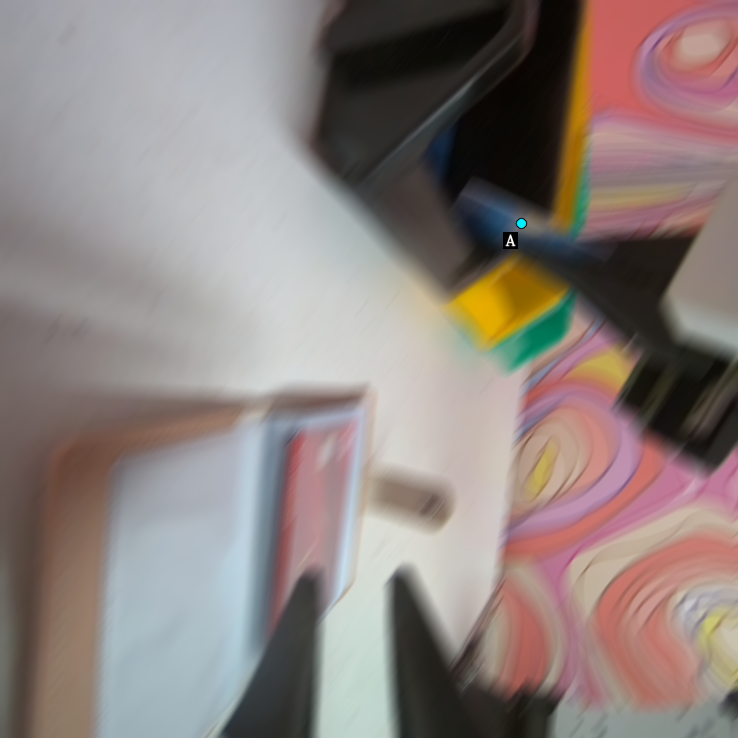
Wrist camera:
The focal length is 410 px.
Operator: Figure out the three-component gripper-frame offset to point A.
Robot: 2.9 in to the right, 2.3 in up and 4.7 in forward.
